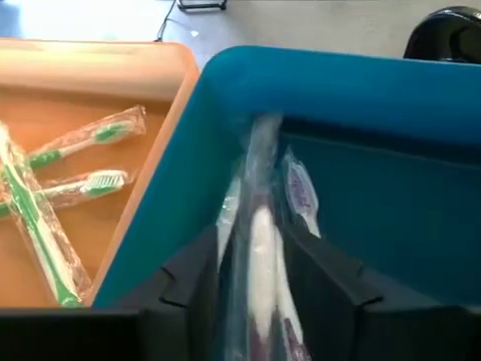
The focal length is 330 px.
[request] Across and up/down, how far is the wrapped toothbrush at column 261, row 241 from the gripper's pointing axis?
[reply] Right by 0.3 inches, down by 1.2 inches.
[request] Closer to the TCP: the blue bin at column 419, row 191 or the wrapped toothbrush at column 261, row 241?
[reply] The wrapped toothbrush.
